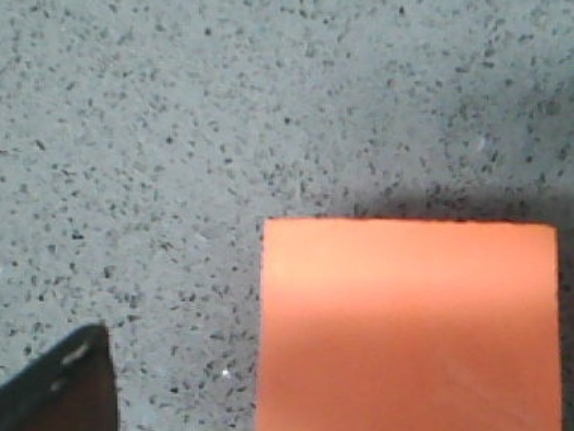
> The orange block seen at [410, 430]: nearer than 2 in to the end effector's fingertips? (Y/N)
Y
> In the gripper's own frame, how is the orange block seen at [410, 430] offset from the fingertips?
0.3 in to the right; 1.0 in down; 0.7 in forward
